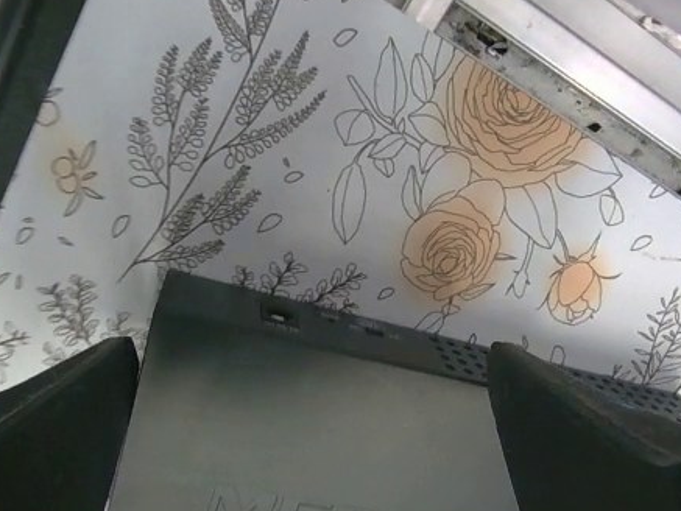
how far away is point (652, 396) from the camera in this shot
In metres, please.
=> ~0.179 m
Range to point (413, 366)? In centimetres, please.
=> ~13.7 cm
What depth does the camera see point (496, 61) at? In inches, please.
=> ~6.2 in
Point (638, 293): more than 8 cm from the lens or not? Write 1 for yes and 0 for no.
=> 1
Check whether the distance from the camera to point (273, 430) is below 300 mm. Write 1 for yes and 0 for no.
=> 1
